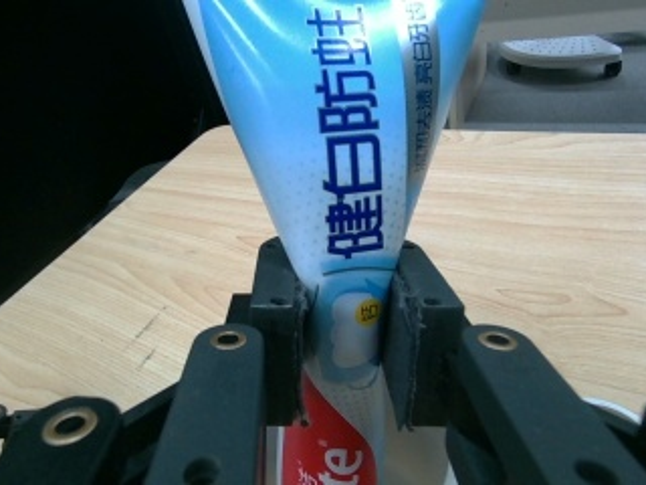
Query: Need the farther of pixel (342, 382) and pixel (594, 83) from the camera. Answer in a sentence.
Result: That's pixel (594, 83).
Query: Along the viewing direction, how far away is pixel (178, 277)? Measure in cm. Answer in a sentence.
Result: The depth is 32.1 cm.
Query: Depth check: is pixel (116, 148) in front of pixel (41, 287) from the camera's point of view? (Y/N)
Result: N
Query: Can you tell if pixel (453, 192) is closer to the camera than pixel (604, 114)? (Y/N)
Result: Y
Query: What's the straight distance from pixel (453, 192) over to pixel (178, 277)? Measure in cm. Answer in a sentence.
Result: It comes to 21.6 cm.
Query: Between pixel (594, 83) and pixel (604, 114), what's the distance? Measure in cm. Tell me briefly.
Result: Roughly 23.5 cm.
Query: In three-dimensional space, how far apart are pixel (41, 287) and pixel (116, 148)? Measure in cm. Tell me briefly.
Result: Around 119.4 cm.
